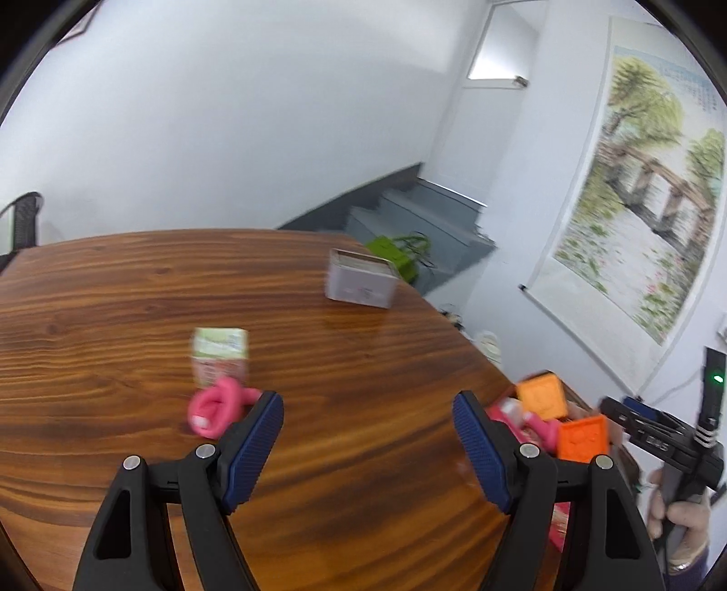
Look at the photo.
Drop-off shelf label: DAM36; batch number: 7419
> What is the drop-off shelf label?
The drop-off shelf label is DAM36.
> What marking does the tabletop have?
Streaky wood grain
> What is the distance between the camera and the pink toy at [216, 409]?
The pink toy at [216, 409] sits about 20.2cm away.
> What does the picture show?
A gripper's black and blue fingers are over a wooden table with a few small objects on it, in a white-walled room with grey stairs and a hanging painting.
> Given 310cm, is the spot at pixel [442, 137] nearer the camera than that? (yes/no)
Yes
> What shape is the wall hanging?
It is a tall rectangle.
